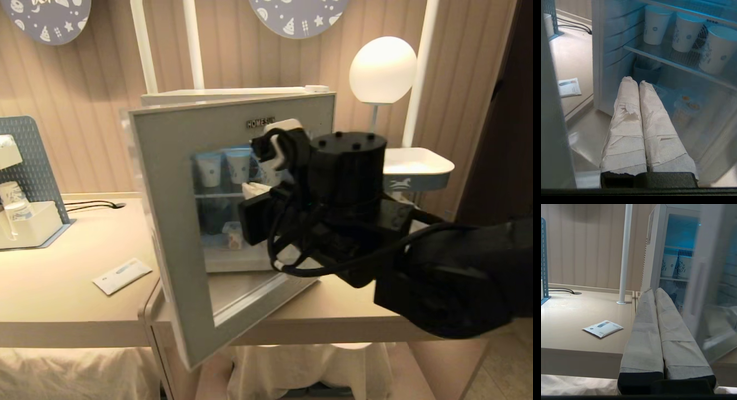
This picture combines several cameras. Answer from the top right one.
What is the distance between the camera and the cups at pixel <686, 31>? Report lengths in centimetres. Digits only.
44.5
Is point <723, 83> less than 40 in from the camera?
yes
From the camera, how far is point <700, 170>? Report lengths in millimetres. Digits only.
399
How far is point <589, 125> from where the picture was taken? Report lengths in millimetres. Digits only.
519
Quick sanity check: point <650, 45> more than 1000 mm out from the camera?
no
